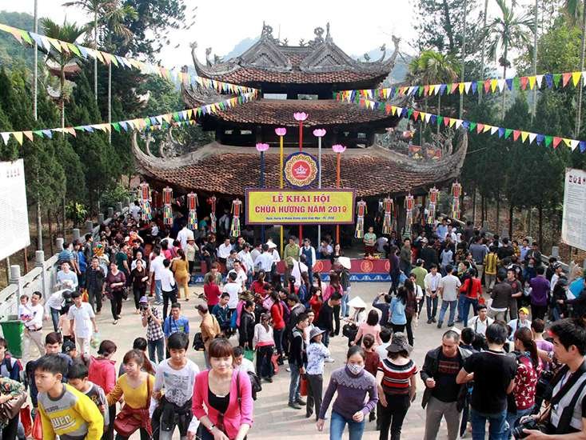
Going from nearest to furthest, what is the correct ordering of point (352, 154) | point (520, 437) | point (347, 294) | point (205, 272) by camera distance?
point (520, 437), point (347, 294), point (205, 272), point (352, 154)

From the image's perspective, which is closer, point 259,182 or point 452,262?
point 452,262

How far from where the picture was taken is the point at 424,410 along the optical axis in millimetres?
9207

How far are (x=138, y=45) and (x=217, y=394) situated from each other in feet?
141

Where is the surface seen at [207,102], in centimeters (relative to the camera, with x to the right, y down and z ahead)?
(-289, -396, 2175)

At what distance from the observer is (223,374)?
511 centimetres

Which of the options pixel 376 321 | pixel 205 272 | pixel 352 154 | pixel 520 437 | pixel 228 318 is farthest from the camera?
pixel 352 154

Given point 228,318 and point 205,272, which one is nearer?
point 228,318

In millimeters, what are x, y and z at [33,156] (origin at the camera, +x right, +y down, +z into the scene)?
(-7226, -1769, 18041)

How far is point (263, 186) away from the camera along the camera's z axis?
787 inches

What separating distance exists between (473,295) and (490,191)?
13.4 metres

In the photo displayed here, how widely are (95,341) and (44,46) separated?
506cm

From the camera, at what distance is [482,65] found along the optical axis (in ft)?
109

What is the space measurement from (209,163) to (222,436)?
58.2ft

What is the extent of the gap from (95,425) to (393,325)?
22.2 feet

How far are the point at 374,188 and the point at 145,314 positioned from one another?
499 inches

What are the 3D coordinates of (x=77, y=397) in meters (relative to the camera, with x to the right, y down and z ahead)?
(-1.73, 1.42, 5.18)

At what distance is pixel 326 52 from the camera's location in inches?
967

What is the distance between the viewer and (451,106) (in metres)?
39.0

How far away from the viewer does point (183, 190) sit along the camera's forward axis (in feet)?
67.7

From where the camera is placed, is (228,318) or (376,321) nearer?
(376,321)

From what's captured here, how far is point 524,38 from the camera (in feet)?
101

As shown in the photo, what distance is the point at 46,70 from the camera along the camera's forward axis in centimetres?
4083
